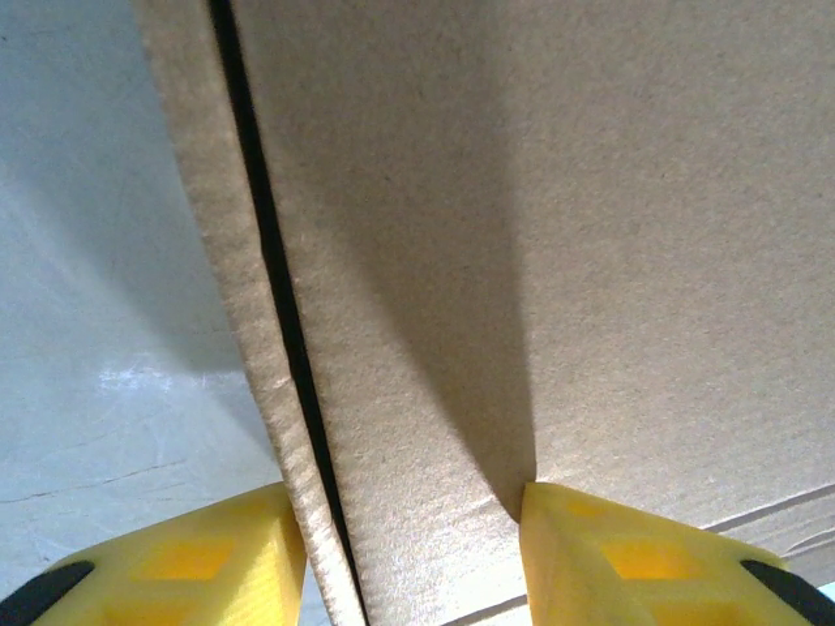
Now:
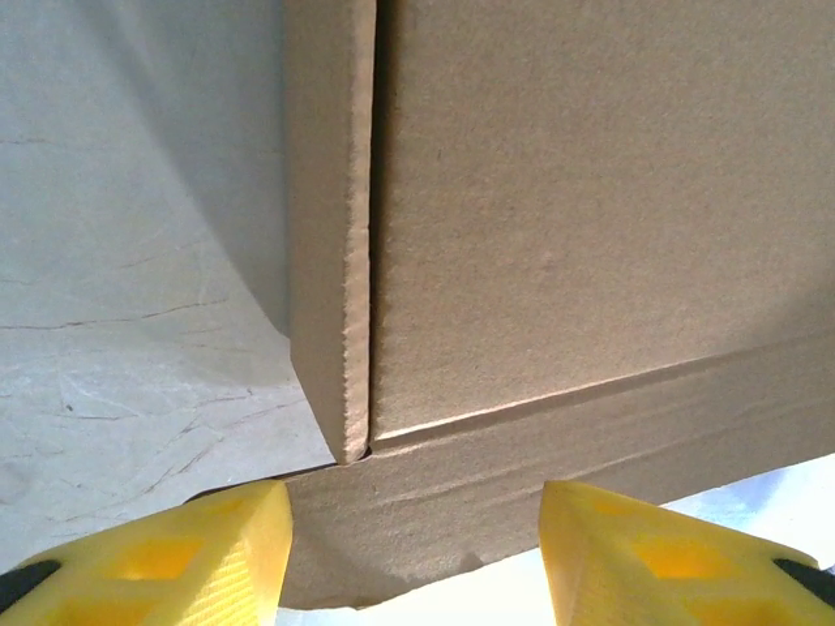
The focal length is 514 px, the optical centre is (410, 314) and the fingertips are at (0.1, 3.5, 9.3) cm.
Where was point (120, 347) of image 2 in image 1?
[86, 508]
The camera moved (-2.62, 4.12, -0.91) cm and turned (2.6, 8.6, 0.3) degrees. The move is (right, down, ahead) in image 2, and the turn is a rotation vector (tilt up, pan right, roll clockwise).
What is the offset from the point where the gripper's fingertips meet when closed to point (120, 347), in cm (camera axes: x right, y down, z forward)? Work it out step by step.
Match in image 1: (86, 508)
Lens distortion: small
Without the rotation = (86, 508) rotated by (-2.6, -8.6, -0.3) degrees = (-41, 563)
Shift in y = 563 − 347 = 216 px
Pixels from centre = 563 − 314 = 249 px
Depth = (focal length × move down − pixels from centre × move ahead) / shift = (514 × 4.12 − 249 × (-0.91)) / 216 = (2117.68 − (-226.59)) / 216 = 2344.27 / 216 = 10.9 cm
Right of the camera = (x − centre x) × depth / focal length = (120 − 410) × 10.9 / 514 = -6.1 cm
Down from the camera = (y − centre y) × depth / focal length = (347 − 314) × 10.9 / 514 = 0.7 cm
Offset = (right, down, depth) − fingertips = (-6.1, 0.7, 10.9) − (0.1, 3.5, 9.3) = (-6.2, -2.8, 1.6) cm
Would closing now pinch that exact spot? no
